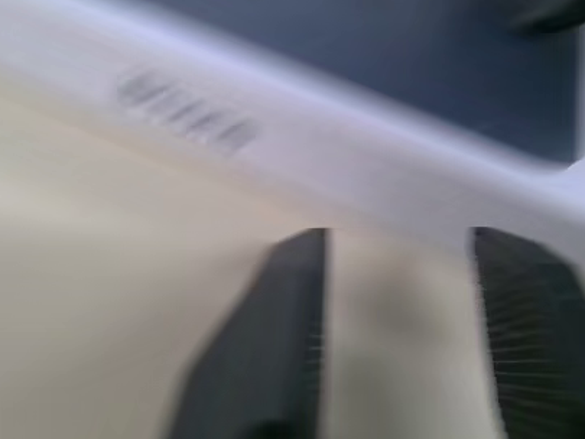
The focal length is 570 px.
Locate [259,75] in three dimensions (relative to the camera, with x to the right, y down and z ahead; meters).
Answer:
(-0.006, -0.028, 0.111)

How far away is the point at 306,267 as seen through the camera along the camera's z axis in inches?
3.11

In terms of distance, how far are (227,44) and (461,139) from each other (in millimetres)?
48

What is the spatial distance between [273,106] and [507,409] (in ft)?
0.222

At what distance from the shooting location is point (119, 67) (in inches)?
4.69

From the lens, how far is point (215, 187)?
12.7 centimetres

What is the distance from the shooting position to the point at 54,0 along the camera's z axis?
0.378 ft

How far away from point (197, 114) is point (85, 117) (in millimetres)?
30

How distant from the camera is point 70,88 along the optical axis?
12.9cm

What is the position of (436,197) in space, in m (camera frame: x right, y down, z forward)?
(0.029, -0.005, 0.113)

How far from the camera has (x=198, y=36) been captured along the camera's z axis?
10.8 centimetres

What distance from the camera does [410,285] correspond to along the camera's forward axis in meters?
0.118

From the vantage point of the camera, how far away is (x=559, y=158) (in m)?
0.110

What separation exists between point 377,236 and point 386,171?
0.059 ft

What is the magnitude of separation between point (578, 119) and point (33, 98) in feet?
0.417

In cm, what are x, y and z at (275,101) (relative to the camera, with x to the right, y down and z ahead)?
(-0.3, -2.3, 11.0)

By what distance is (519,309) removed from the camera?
0.241 ft

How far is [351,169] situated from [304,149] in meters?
0.010
